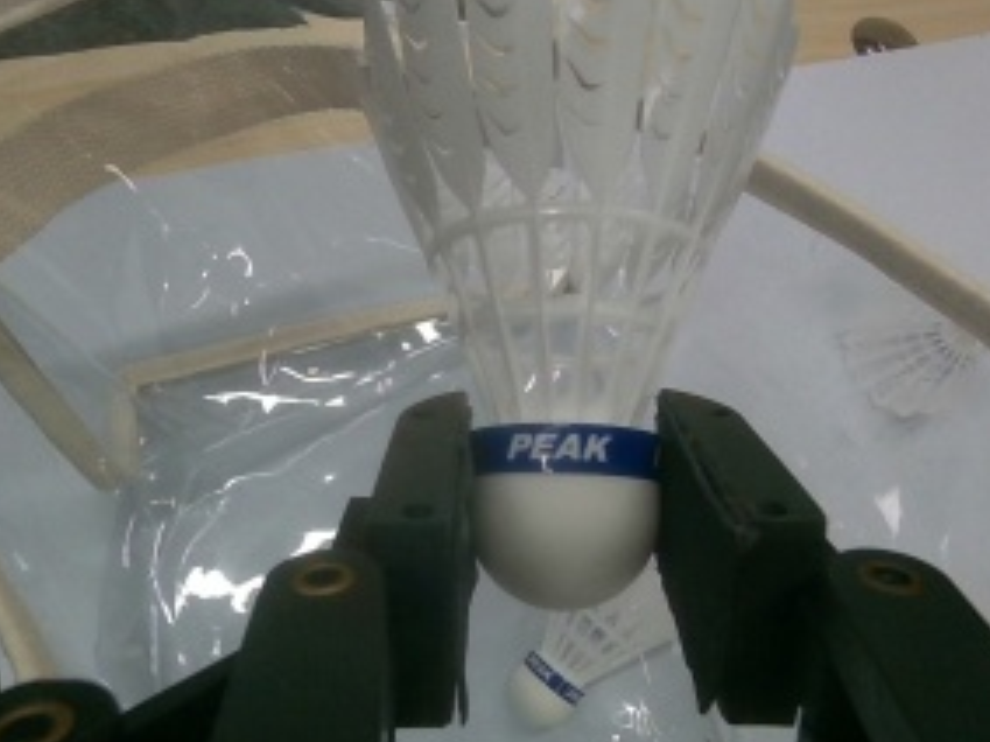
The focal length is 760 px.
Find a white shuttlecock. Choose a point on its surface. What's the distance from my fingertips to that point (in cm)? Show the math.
Where the fingertips would meet: pixel (555, 459), depth: about 11.4 cm
White shuttlecock: pixel (907, 355), depth: about 38.8 cm
Ahead = object depth - fingertip depth = 38.8 - 11.4 = 27.4 cm
Right of the fingertips: about 20.4 cm
Down from the fingertips: about -3.5 cm
Total distance = sqrt(ahead^2 + right^2 + down^2) = sqrt(27.4^2 + 20.4^2 + (-3.5)^2) = 34.3 cm
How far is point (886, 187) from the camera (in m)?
0.42
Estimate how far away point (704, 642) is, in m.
0.08
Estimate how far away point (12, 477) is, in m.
0.30
